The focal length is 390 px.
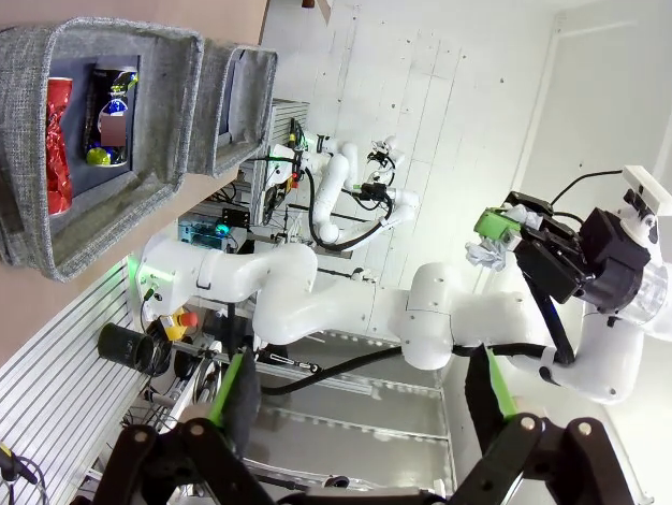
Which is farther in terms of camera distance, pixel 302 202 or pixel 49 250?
pixel 302 202

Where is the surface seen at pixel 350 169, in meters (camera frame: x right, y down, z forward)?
(0.079, -0.455, 2.095)

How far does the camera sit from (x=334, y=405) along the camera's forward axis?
3491mm

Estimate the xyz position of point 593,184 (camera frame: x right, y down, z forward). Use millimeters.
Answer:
(1677, -452, 2132)

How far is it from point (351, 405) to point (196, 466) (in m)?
3.727

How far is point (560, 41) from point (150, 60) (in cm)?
352.5

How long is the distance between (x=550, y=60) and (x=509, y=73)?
0.426m

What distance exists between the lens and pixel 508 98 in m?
3.085

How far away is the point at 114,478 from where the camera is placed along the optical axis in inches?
2.94

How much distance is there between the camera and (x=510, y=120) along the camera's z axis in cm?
316.6

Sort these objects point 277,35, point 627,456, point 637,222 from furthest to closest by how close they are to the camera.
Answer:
point 277,35 → point 627,456 → point 637,222

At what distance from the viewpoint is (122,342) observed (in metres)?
0.709

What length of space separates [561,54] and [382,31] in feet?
5.216

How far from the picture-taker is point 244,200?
88.57 inches

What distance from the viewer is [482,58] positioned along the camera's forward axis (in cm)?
297.6

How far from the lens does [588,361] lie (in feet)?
1.345

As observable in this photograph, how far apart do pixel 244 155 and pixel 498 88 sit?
310.8 centimetres

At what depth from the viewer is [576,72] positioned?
2.386m

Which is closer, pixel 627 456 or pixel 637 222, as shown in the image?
pixel 637 222

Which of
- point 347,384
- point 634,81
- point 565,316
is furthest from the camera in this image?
point 347,384

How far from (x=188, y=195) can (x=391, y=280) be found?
3456mm

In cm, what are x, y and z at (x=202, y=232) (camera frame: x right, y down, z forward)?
(-90.4, -13.6, 253.0)

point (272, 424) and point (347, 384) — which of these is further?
point (347, 384)
